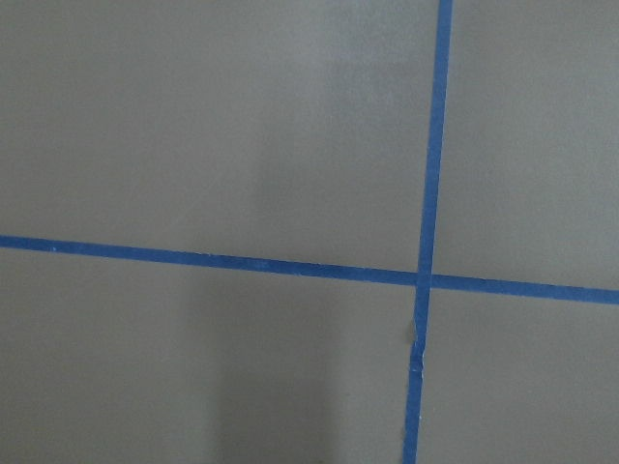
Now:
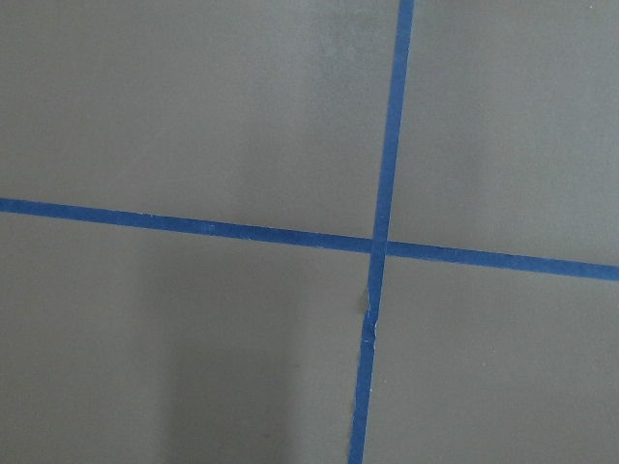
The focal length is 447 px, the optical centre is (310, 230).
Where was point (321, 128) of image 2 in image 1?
[365, 169]
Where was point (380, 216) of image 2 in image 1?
[424, 250]
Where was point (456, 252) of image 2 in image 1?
[498, 284]
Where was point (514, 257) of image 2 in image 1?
[555, 288]
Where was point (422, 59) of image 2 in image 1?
[458, 102]
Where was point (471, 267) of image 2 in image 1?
[514, 298]
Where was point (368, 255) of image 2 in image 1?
[414, 288]
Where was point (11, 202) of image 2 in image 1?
[81, 245]
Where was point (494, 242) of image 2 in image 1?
[536, 273]
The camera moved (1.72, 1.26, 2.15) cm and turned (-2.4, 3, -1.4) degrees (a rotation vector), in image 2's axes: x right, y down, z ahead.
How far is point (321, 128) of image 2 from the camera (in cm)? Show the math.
In image 1: (365, 169)
Lens distortion: small
Without the rotation = (365, 169) rotated by (2.4, -3, 1.4) degrees = (343, 151)
Parallax in y = 151 - 128 = 23 px
Pixels from centre = 151 - 230 = -79 px
Depth = (focal length × move down - pixels from centre × move ahead) / parallax = (447 × 1.26 - (-79) × 2.15) / 23 = (563.22 - (-169.85)) / 23 = 733.07 / 23 = 31.9 cm
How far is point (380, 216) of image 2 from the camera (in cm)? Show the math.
In image 1: (424, 250)
Lens distortion: small
Without the rotation = (424, 250) rotated by (2.4, -3, 1.4) degrees = (399, 234)
Parallax in x = 399 - 380 = 19 px
Pixels from centre = 399 - 310 = 89 px
Depth = (focal length × move right - pixels from centre × move ahead) / parallax = (447 × 1.72 - 89 × 2.15) / 19 = (768.84 - 191.35) / 19 = 577.49 / 19 = 30.4 cm
